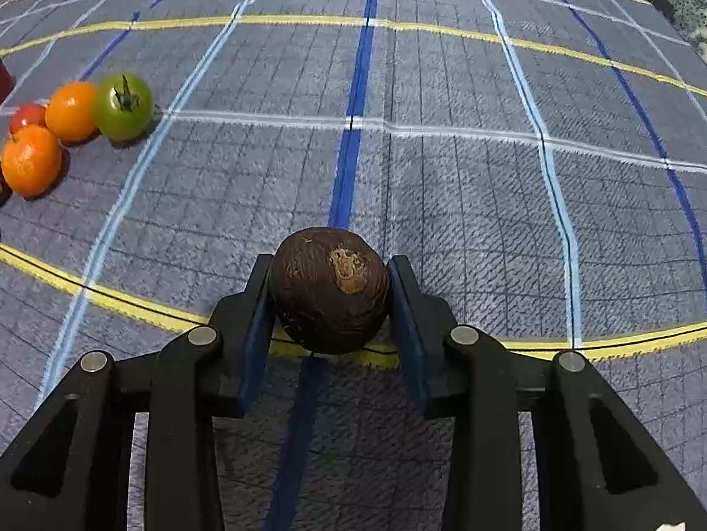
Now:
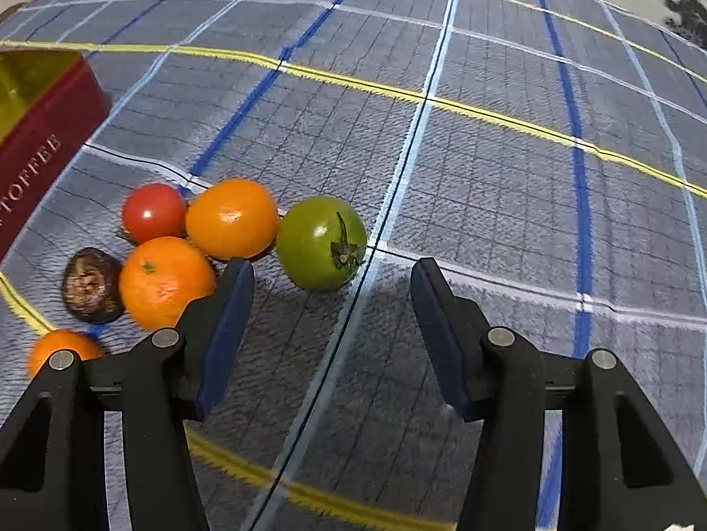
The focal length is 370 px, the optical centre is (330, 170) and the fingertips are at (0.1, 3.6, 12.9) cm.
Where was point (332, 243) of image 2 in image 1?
[116, 93]
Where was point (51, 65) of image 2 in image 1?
out of view
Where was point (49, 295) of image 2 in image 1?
out of view
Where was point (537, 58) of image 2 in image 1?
out of view
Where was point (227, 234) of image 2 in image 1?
[66, 115]
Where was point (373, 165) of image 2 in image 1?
[182, 66]
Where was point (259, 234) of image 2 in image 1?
[88, 114]
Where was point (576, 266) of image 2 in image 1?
[348, 99]
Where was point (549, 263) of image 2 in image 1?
[319, 100]
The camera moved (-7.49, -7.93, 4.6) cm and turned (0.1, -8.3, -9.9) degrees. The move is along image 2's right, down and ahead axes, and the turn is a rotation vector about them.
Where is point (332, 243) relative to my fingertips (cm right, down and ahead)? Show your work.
In image 1: (116, 93)
Lens distortion: too large to triangulate
Depth by eye ≈ 12.8 cm
Right of the camera = (x − centre x) × depth ÷ focal length = (332 − 330) × 12.8 ÷ 370 = 0.1 cm
Down from the camera = (y − centre y) × depth ÷ focal length = (243 − 170) × 12.8 ÷ 370 = 2.5 cm
Offset = (right, down, depth) − fingertips = (0.1, 2.5, 12.8) − (0.1, 3.6, 12.9) = (0.0, -1.1, -0.1) cm
Between the fingers? maybe
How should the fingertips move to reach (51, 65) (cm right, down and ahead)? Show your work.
In image 1: out of view, so can't triangulate
Depth by eye ≈ 22.1 cm
Right of the camera ≈ -21.9 cm
Down from the camera ≈ -8.3 cm
Offset = (right, down, depth) − fingertips = (-21.9, -8.3, 22.1) − (0.1, 3.6, 12.9) = (-22.0, -11.9, 9.2) cm
Between the fingers? no
